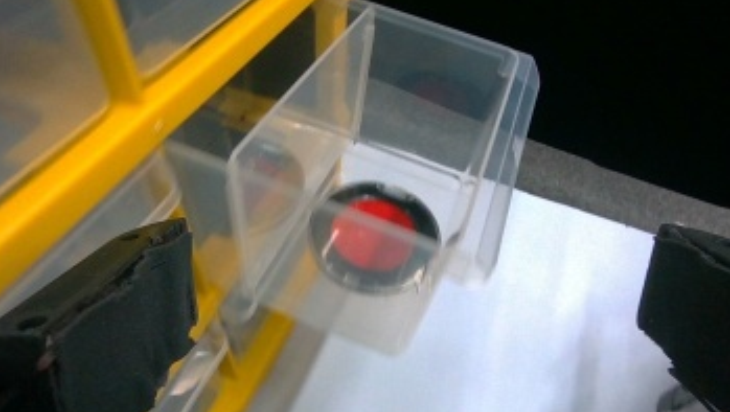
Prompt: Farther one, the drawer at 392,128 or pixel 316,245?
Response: The farther one is the drawer at 392,128.

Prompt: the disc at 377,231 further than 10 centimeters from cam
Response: Yes.

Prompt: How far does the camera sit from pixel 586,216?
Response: That's 40.5 centimeters.

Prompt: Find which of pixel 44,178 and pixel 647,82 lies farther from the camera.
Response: pixel 647,82

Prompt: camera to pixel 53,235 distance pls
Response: About 10.3 centimeters.

